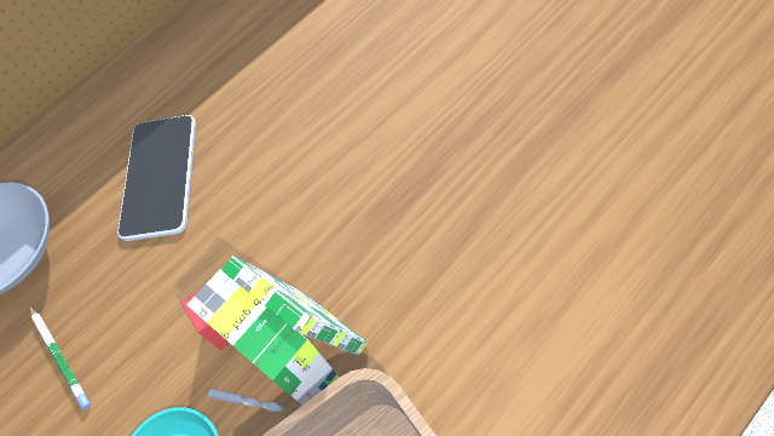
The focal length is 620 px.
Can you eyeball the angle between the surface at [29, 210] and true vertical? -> 45 deg
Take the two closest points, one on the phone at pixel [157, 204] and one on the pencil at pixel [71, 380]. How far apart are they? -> 108 millimetres
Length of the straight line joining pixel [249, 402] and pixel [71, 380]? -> 180 millimetres
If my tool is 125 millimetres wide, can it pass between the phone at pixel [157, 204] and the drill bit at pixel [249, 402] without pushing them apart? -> yes
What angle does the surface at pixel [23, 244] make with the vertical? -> 90 deg
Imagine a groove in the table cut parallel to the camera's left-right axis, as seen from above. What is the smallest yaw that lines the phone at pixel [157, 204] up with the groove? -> 85 deg
